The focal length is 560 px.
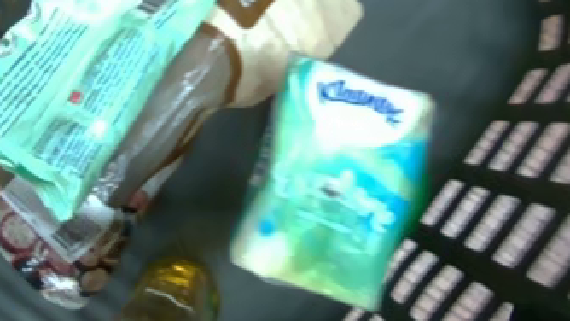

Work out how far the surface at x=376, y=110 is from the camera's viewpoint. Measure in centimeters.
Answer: 18.3 centimetres
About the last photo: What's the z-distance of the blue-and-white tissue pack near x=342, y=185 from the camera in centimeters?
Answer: 17.9 centimetres
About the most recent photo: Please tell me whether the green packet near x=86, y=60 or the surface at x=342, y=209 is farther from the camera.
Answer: the green packet near x=86, y=60
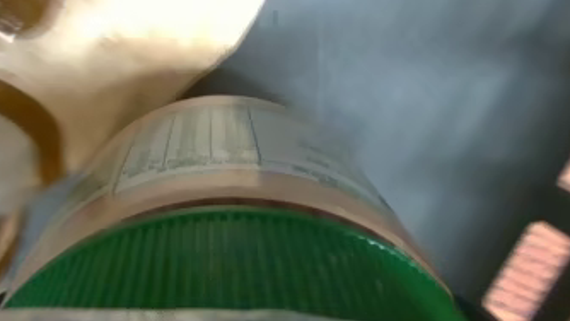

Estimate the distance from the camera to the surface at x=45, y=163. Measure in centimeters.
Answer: 10.9 centimetres
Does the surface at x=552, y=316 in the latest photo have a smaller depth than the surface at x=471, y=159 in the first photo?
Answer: yes
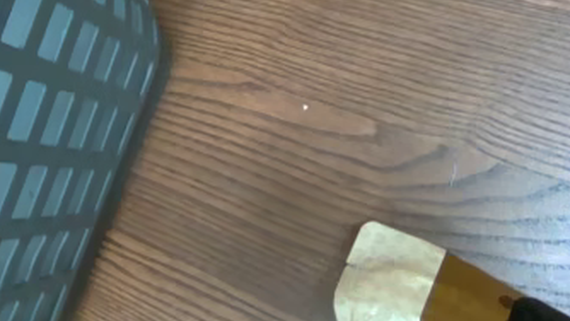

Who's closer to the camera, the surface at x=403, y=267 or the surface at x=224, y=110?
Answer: the surface at x=403, y=267
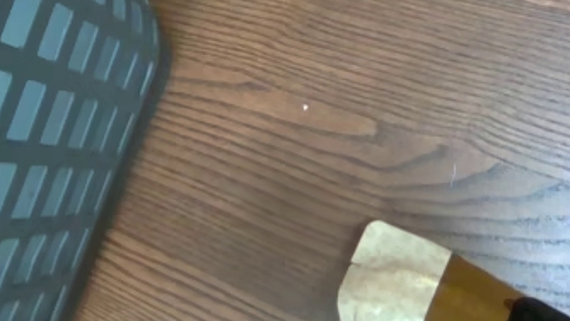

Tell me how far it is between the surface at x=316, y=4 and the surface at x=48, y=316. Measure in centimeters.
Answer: 24.6 centimetres
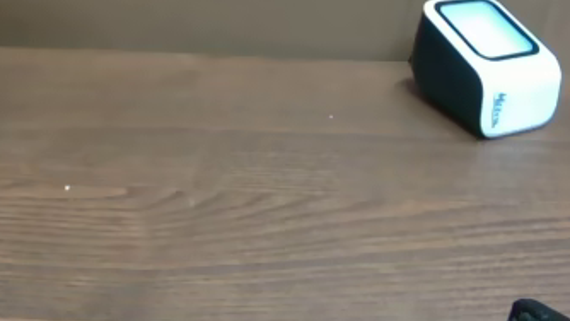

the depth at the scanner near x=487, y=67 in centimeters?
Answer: 46.9 centimetres
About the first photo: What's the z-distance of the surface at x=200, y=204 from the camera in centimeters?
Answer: 29.5 centimetres
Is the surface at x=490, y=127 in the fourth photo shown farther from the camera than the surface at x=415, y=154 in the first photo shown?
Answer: yes
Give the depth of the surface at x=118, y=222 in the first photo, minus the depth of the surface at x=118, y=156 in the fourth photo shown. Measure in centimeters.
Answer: -5.3 centimetres
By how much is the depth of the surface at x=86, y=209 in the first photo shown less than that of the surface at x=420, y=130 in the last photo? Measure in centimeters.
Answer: 24.4 centimetres
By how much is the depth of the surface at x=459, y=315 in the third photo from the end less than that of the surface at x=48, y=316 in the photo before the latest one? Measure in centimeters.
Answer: 4.5 centimetres
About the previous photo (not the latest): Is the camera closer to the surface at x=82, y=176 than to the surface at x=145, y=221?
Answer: yes
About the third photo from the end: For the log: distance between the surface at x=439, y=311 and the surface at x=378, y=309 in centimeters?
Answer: 2.9 centimetres
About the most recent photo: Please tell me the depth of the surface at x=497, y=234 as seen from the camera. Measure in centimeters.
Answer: 38.4 centimetres
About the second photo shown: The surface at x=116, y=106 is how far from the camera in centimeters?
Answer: 11.2 centimetres
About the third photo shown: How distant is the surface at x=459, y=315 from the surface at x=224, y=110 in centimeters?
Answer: 17.8 centimetres
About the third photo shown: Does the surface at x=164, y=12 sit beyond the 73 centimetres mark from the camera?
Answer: no
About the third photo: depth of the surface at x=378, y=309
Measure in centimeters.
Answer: 28.0 centimetres
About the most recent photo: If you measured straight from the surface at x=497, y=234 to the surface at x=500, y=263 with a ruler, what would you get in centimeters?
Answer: 2.9 centimetres
